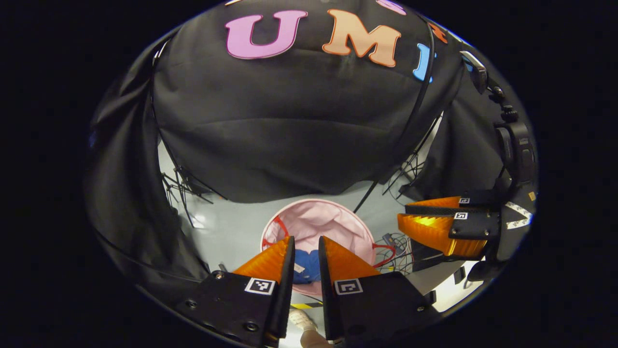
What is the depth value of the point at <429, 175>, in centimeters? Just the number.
69
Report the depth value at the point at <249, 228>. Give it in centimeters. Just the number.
80
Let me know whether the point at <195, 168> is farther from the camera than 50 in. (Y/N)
N
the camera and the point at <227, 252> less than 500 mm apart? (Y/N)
N
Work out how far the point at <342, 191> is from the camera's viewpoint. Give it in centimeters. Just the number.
95
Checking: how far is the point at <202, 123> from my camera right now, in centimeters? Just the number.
46
